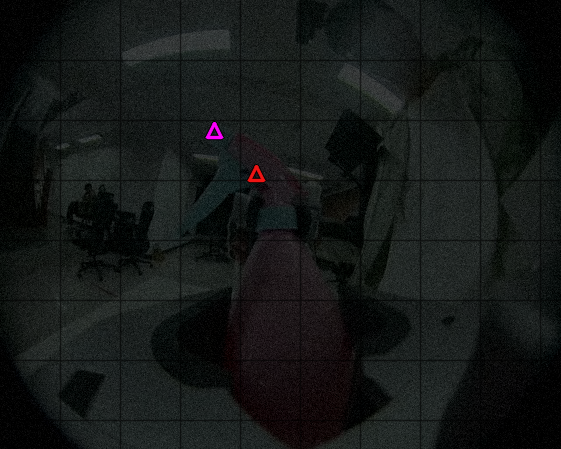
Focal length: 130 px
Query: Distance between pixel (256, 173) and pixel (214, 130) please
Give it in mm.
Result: 65
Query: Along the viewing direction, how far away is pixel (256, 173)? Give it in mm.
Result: 100
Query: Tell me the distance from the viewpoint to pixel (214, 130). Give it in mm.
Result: 102
